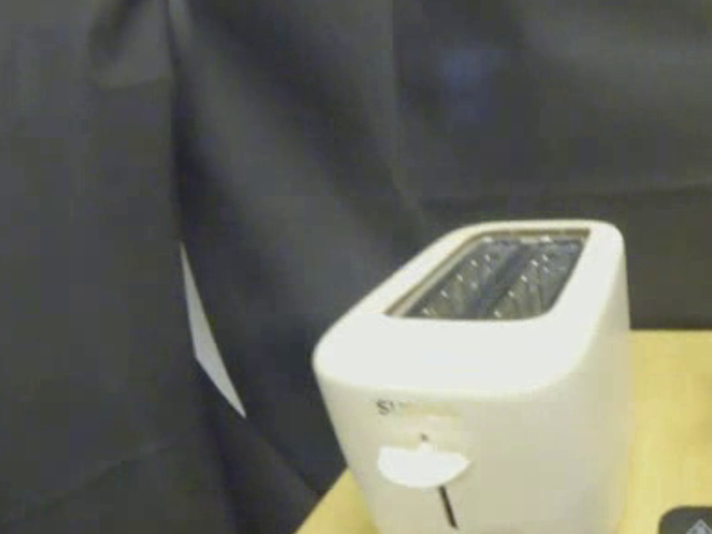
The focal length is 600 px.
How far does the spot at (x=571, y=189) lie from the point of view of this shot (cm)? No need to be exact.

54

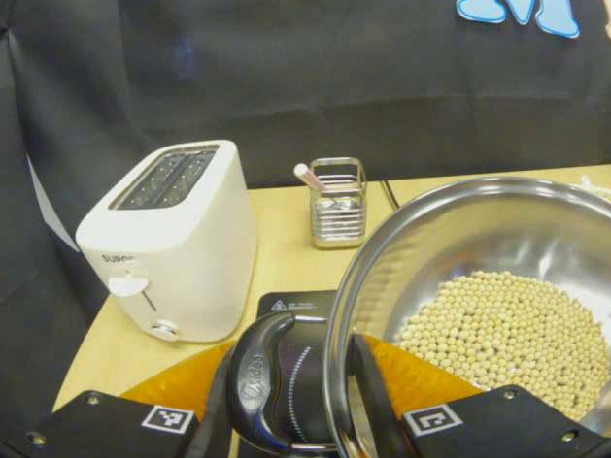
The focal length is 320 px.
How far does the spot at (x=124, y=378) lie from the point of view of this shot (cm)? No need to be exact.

28

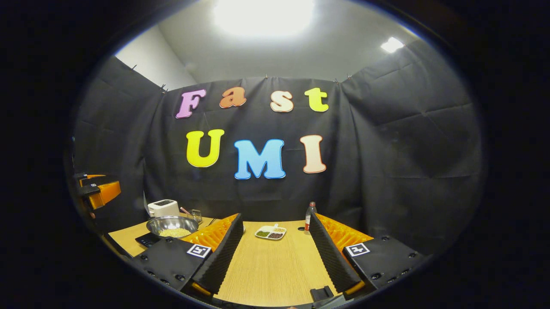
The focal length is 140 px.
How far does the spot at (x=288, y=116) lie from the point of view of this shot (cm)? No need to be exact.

106

